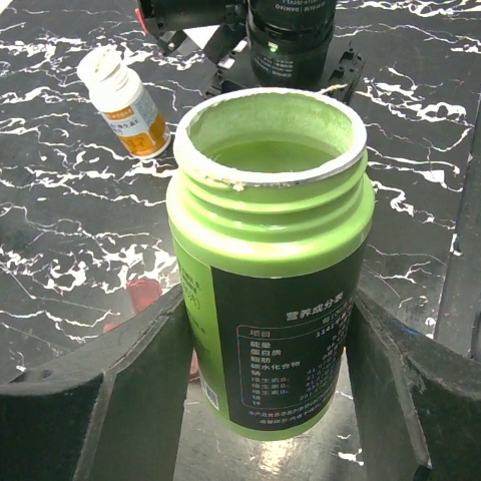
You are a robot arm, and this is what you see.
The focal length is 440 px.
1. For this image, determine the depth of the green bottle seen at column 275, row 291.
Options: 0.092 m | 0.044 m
0.092 m
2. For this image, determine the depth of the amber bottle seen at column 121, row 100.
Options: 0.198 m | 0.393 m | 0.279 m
0.393 m
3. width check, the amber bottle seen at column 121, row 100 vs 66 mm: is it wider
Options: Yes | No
No
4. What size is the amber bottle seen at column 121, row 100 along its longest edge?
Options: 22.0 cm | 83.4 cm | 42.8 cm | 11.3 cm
11.3 cm
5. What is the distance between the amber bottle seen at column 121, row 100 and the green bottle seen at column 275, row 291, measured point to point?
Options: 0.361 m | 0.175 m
0.361 m
